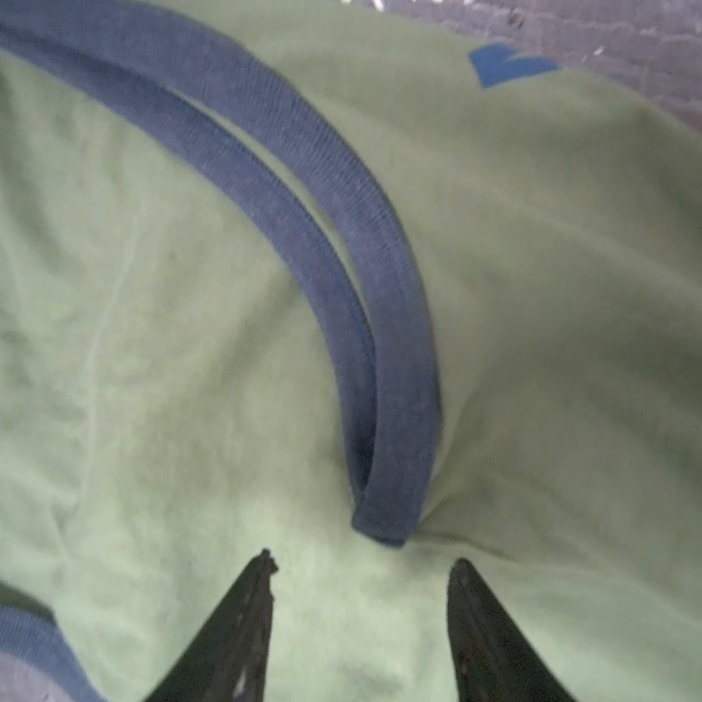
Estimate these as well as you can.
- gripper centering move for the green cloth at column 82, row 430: 3.9in to the left; 0.0in up
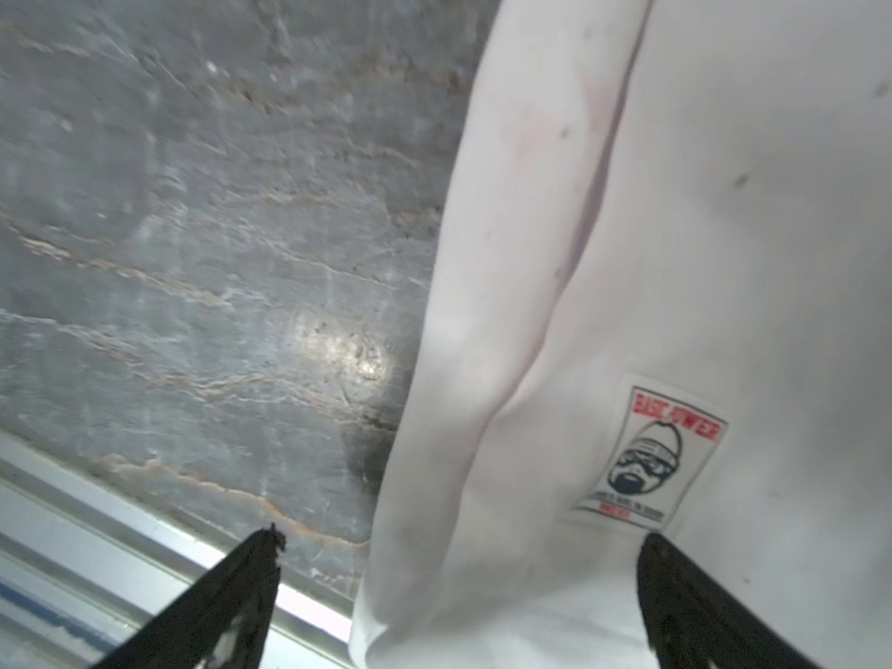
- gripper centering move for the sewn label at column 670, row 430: 2.3in to the right; 0.7in up
